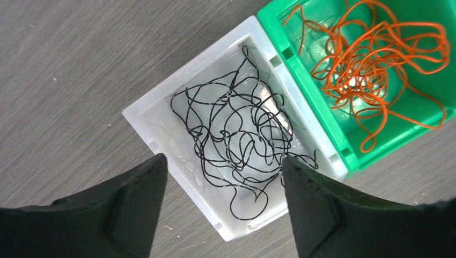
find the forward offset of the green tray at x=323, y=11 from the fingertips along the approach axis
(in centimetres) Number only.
14.8
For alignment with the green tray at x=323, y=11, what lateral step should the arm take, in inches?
right 3.7
